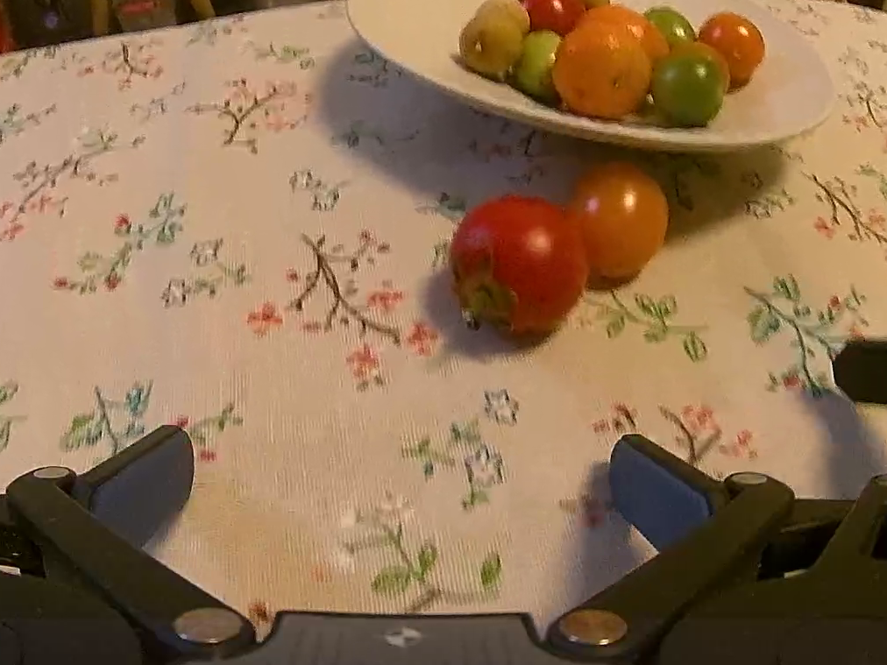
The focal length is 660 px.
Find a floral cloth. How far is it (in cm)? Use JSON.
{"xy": [88, 245], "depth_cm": 20.7}
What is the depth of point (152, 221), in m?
0.215
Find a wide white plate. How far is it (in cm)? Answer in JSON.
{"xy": [414, 0], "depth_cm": 27.4}
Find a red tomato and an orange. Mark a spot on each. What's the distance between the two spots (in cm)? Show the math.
Red tomato: pixel (516, 250), depth ≈ 16.2 cm
Orange: pixel (604, 67), depth ≈ 21.2 cm
Offset in the image plane ≈ 7.9 cm
Depth offset = 21.2 - 16.2 = 5.0 cm
Distance = sqrt(offset in the image plane^2 + depth offset^2) = sqrt(7.9^2 + 5.0^2) = 9.3 cm
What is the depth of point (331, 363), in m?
0.173
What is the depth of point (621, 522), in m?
0.139
